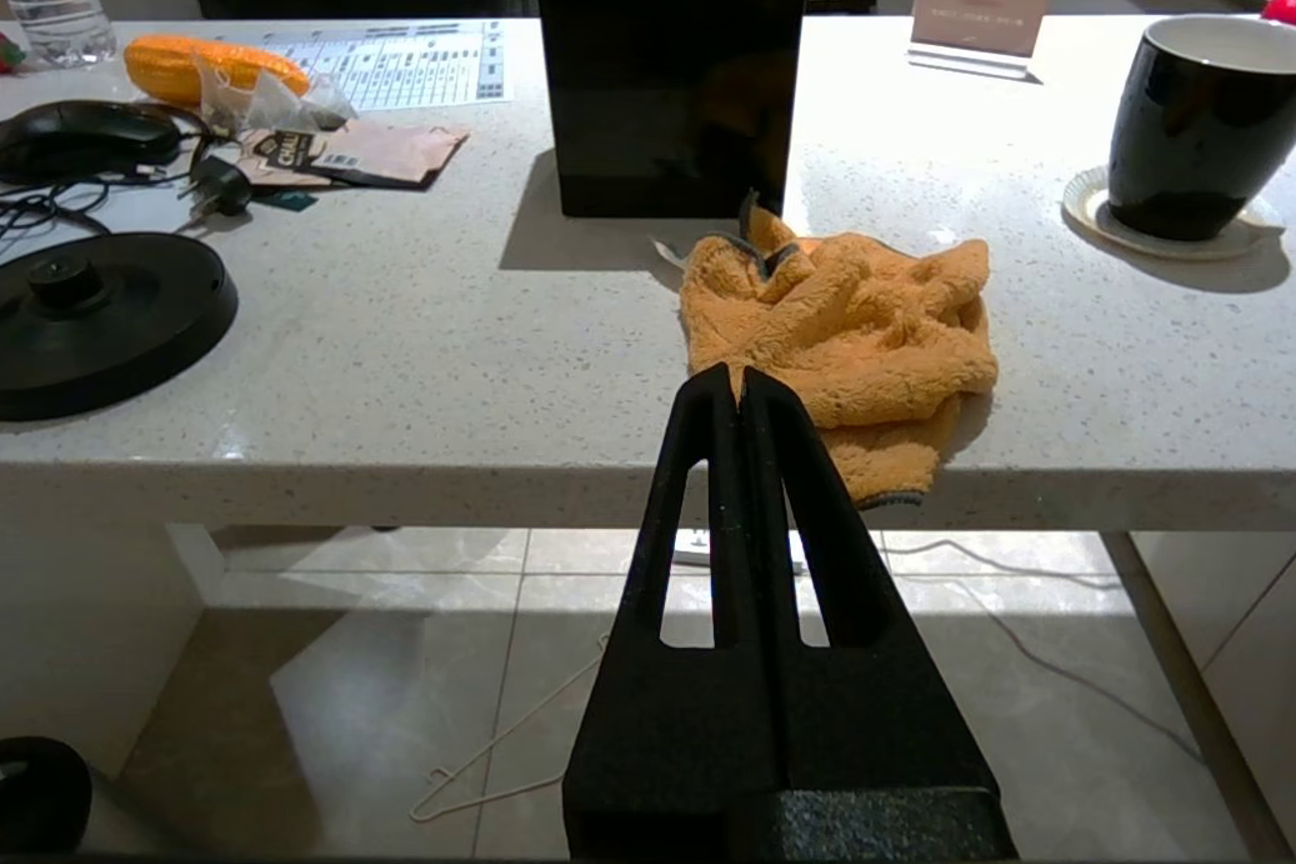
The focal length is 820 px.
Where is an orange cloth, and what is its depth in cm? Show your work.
Position in the image: (852, 335)
Opposite edges: (684, 335), (992, 386)
Apparent size = √((992 - 684)² + (386 - 335)²) = 312 px
Actual size ≈ 13.9 cm
Depth = focal length · actual size / apparent size = 820 · 13.9 / 312 = 36.5 cm
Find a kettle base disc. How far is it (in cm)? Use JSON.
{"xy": [71, 321], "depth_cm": 38.1}
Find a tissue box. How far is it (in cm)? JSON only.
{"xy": [671, 91], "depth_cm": 44.0}
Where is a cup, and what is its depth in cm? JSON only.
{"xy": [1214, 120], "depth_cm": 41.2}
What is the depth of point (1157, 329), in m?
0.41
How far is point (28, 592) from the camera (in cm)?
105.6
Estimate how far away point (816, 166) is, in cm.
54.2
